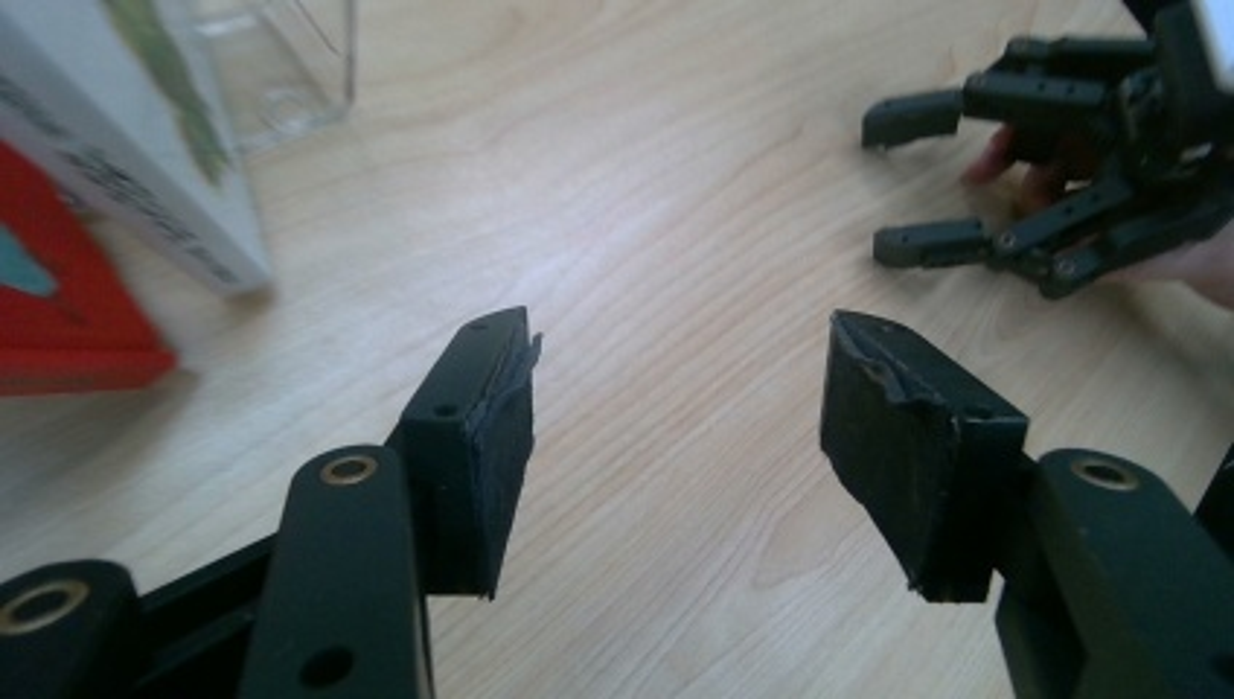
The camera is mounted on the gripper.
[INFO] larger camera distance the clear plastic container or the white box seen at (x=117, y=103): The clear plastic container.
